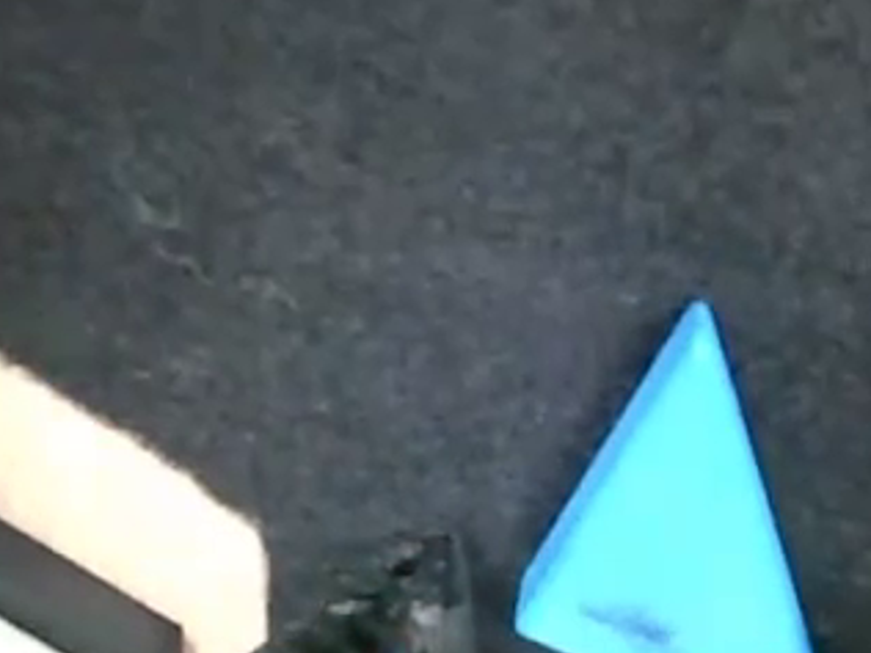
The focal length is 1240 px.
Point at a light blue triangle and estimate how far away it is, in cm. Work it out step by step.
Position in the image: (690, 560)
Edge pixels: (515, 606), (774, 529)
Size in pixels = √((774 − 515)² + (606 − 529)²) = 270 px
True size ≈ 2.7 cm
Depth = focal length × true size ÷ size in pixels = 1240 × 2.7 ÷ 270 = 12.4 cm
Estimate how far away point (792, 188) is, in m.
0.102
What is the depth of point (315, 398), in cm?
11.3
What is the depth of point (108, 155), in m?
0.103
